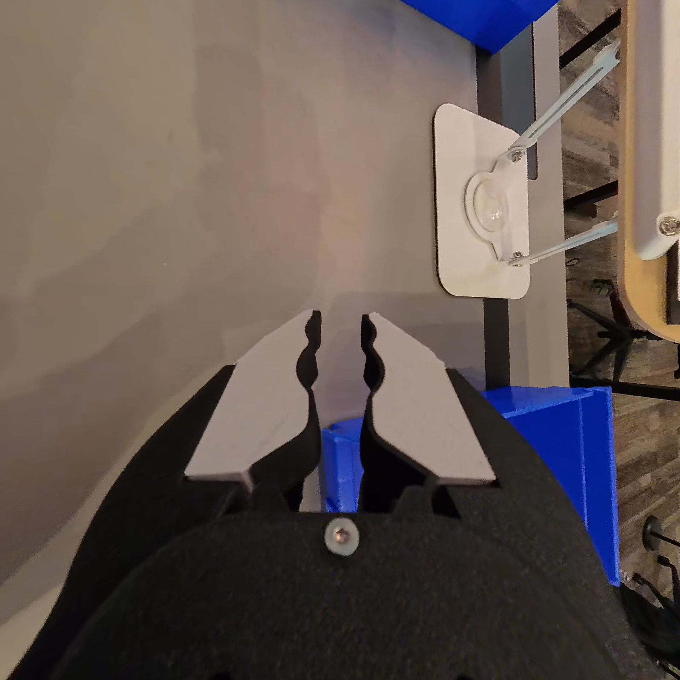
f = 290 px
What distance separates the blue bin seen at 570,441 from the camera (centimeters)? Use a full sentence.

In camera coordinates, the blue bin seen at 570,441 has a depth of 32.6 cm.

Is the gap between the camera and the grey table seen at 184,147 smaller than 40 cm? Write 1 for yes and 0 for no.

1

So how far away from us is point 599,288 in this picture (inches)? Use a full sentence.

Relative to the camera, point 599,288 sits at a depth of 72.0 in.

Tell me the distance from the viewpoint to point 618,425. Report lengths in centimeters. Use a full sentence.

From where the picture was taken, point 618,425 is about 195.7 cm away.

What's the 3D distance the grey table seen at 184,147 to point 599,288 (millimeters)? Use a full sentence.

The grey table seen at 184,147 and point 599,288 are 2404 mm apart.

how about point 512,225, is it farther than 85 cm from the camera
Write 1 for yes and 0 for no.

0

